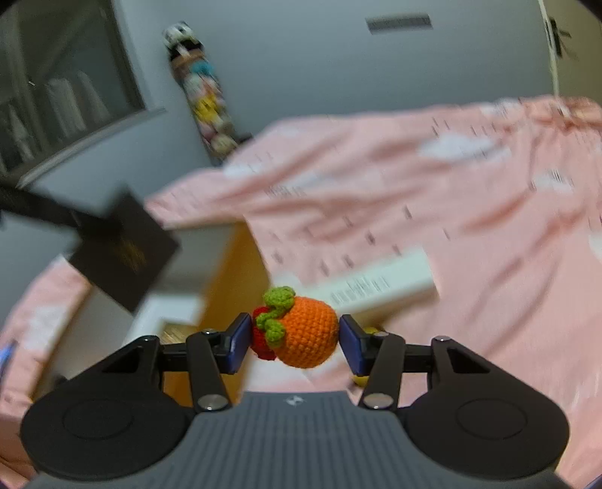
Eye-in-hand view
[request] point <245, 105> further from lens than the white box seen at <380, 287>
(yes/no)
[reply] Yes
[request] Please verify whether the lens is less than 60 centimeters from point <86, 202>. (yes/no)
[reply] No
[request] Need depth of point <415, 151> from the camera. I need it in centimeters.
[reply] 54.4 centimeters
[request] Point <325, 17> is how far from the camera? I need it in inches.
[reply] 54.8 inches
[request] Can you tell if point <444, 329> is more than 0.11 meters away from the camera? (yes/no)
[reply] Yes
